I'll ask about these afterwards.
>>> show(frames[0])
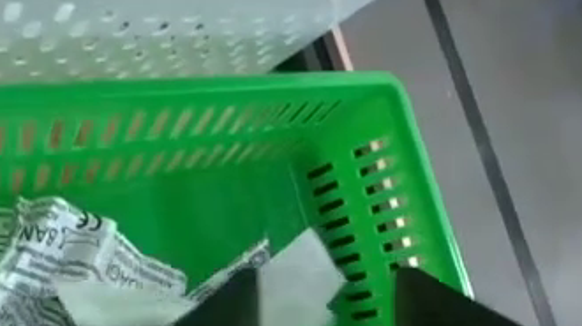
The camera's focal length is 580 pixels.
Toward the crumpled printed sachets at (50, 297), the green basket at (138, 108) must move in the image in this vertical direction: down.
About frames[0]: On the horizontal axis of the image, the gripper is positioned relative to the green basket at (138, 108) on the right.
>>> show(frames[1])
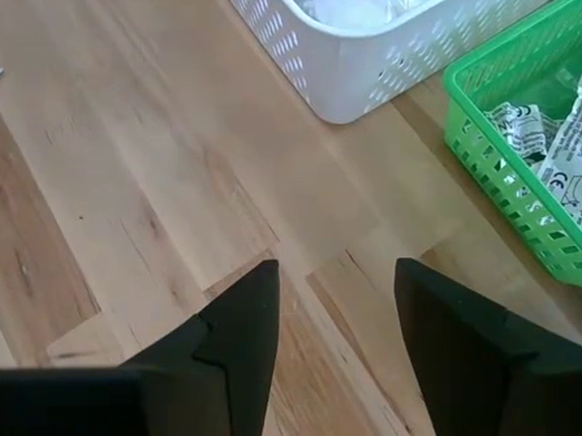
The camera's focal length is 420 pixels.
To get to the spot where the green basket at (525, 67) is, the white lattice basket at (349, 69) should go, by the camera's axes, 8.8cm right, 1.4cm up and 3.9cm forward.
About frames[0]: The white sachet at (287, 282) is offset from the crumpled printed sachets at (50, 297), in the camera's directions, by 6.6cm right, 0.0cm up and 2.3cm forward.
